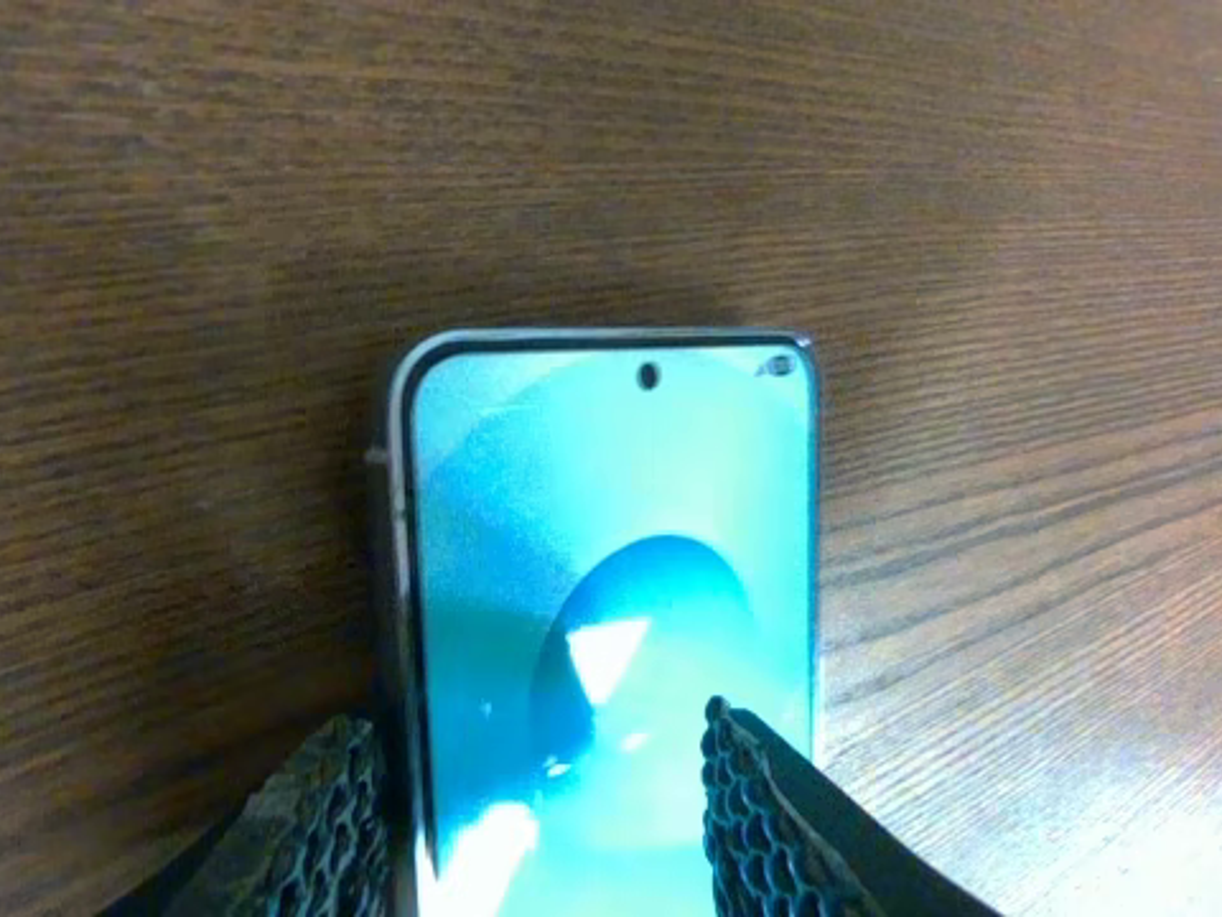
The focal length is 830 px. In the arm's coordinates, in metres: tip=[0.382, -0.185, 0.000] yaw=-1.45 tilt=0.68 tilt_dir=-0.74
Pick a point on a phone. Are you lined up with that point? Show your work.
Phone: at (596, 457)
Where the gripper would land if it went straight down: (541, 750)
Error right in the image ≈ 0.008 m
Error up in the image ≈ 0.034 m
Image right, in the arm's axes = (cos(yaw), sin(yaw)) = (cos(-1.45), sin(-1.45)) = (0.121, -0.993)
Image up, in the arm's axes = (-sin(yaw), cos(yaw)) = (0.993, 0.121)
Move = error right · image right + error up · image up = 0.008 · (0.121, -0.993) + 0.034 · (0.993, 0.121) = (0.035, -0.004) m
Target = tip + move = (0.382, -0.185) + (0.035, -0.004) = (0.417, -0.189) m
Distance to move = √(0.035² + (-0.004)²) = 0.035 m
Lined up (within 0.02 m)? 0.035 ≥ 0.02, so no
